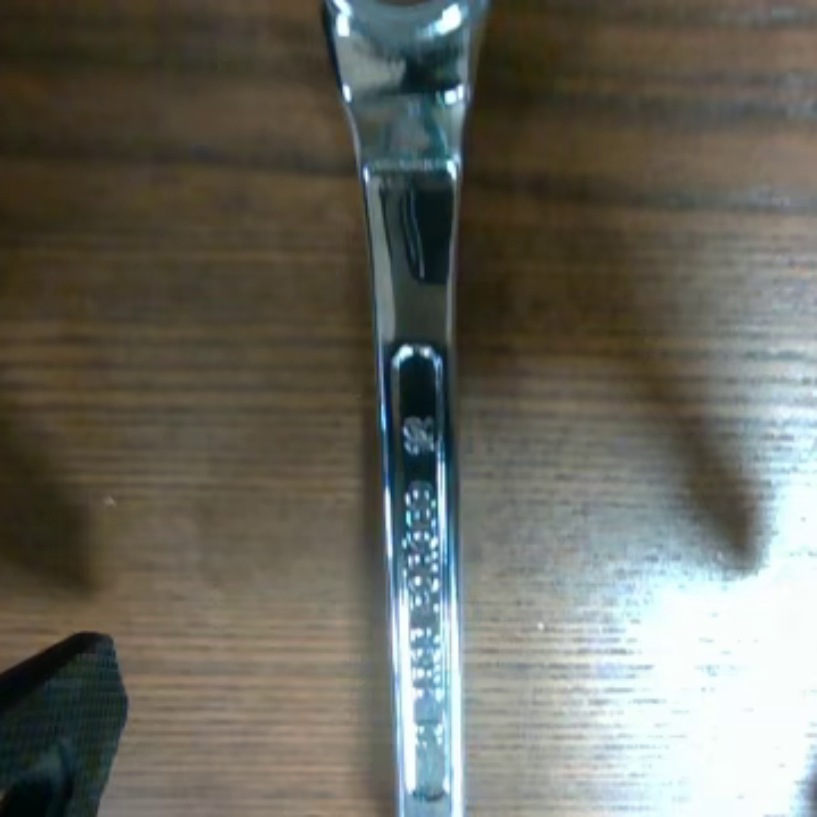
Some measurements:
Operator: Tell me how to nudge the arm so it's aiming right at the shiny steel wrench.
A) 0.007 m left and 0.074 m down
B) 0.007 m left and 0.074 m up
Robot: B)
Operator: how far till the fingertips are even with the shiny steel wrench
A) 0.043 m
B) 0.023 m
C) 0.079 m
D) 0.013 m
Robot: D)
